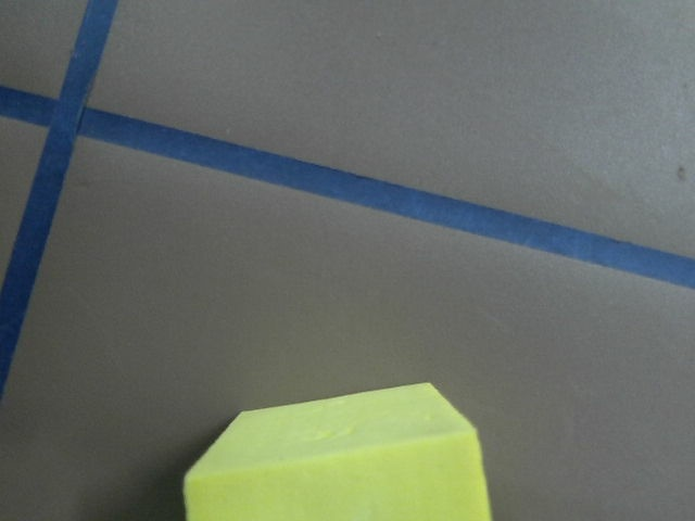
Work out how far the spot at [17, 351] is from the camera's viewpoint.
Roughly 6.4 in.
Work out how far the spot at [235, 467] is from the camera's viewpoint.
Roughly 4.2 in.
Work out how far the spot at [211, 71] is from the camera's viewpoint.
Roughly 6.7 in.
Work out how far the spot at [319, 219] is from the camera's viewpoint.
Roughly 6.6 in.
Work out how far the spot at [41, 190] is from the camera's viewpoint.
Roughly 6.5 in.
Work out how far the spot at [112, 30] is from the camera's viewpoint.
Roughly 6.7 in.
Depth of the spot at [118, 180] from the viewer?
Maybe 6.6 in.
